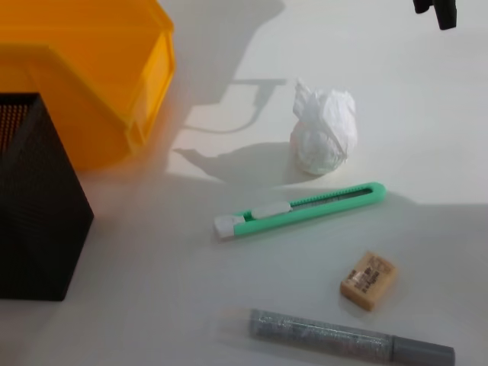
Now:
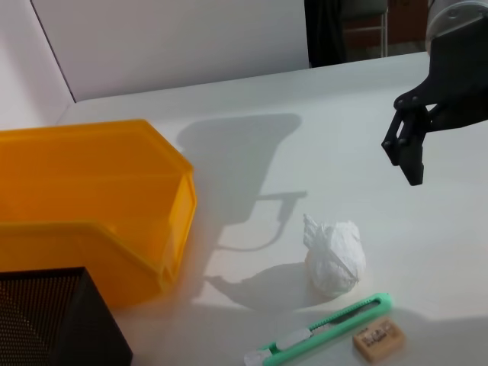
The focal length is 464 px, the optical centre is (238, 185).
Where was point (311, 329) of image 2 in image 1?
[292, 204]
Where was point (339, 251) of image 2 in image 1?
[332, 120]
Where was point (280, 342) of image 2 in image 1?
[256, 211]
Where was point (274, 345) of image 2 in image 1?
[249, 213]
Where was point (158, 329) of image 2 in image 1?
[123, 194]
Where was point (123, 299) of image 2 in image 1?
[86, 158]
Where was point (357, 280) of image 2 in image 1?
[345, 156]
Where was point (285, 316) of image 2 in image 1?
[263, 191]
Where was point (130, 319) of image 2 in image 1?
[93, 182]
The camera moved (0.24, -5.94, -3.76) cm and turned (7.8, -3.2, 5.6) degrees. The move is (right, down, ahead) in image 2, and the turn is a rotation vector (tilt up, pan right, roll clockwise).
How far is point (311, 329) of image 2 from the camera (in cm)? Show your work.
In image 1: (292, 204)
Lens distortion: small
Corrected for the turn = (292, 204) rotated by (-7.8, 3.2, -5.6) degrees = (324, 262)
Shift in y = 262 - 329 = -67 px
Pixels from centre = 262 - 185 = 77 px
Depth = (focal length * move down - pixels from centre * move ahead) / shift = (464 * (-5.94) - 77 * (-3.76)) / (-67) = (-2756.16 - (-289.52)) / (-67) = -2466.64 / (-67) = 36.8 cm
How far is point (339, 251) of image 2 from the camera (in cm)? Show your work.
In image 1: (332, 120)
Lens distortion: small
Corrected for the turn = (332, 120) rotated by (-7.8, 3.2, -5.6) degrees = (354, 173)
Shift in y = 173 - 251 = -78 px
Pixels from centre = 173 - 185 = -12 px
Depth = (focal length * move down - pixels from centre * move ahead) / shift = (464 * (-5.94) - (-12) * (-3.76)) / (-78) = (-2756.16 - 45.12) / (-78) = -2801.28 / (-78) = 35.9 cm
